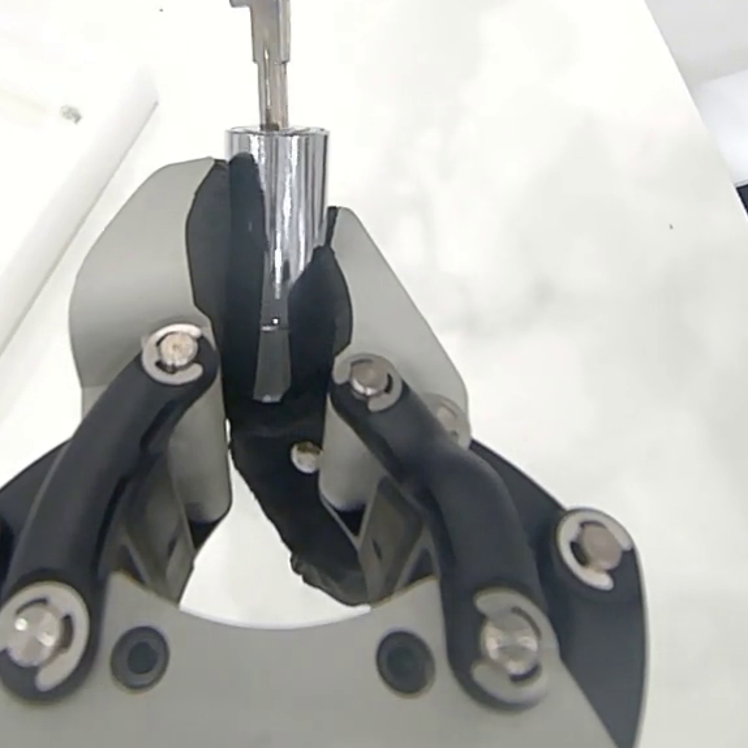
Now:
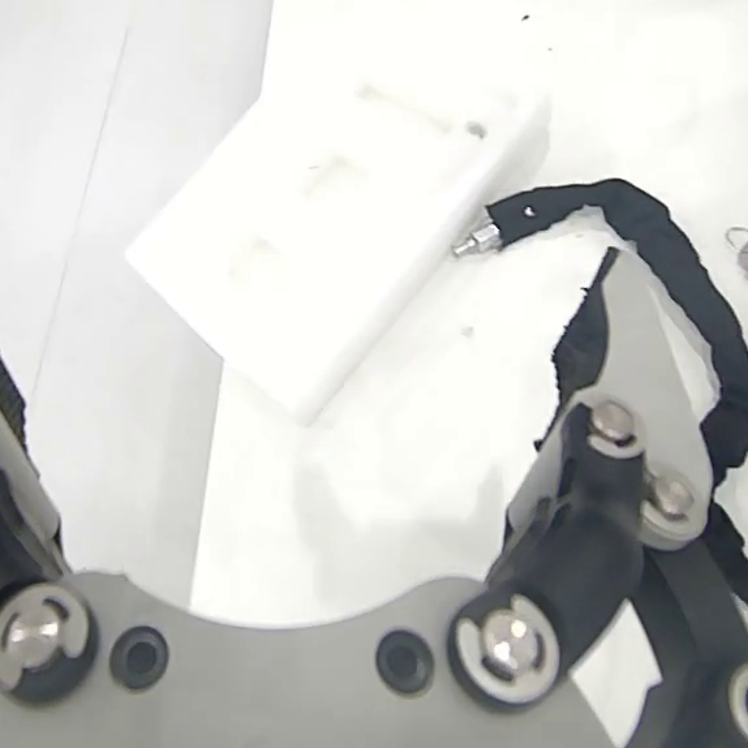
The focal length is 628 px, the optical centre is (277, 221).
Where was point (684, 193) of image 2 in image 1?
hidden
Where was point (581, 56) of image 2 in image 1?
[193, 16]
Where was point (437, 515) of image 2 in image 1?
hidden
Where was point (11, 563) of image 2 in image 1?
on the gripper
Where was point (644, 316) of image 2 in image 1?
moved
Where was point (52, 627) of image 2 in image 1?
on the gripper
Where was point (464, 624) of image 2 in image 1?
on the gripper
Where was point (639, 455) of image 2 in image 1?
on the gripper
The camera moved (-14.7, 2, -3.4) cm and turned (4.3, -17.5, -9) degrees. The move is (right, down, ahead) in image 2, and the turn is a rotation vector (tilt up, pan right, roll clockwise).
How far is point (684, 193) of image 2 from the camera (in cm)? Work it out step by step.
In image 1: hidden, so can't triangulate
Estimated depth ≈ 43.2 cm
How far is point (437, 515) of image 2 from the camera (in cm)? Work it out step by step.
In image 1: hidden, so can't triangulate
Estimated depth ≈ 39.1 cm
